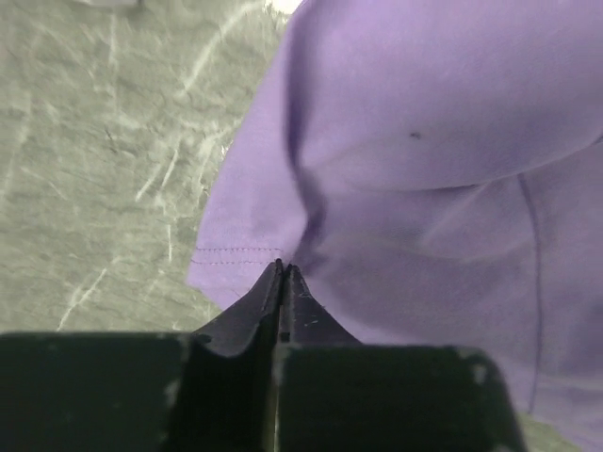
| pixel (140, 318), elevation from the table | 0 cm |
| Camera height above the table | 14 cm |
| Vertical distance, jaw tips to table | 2 cm |
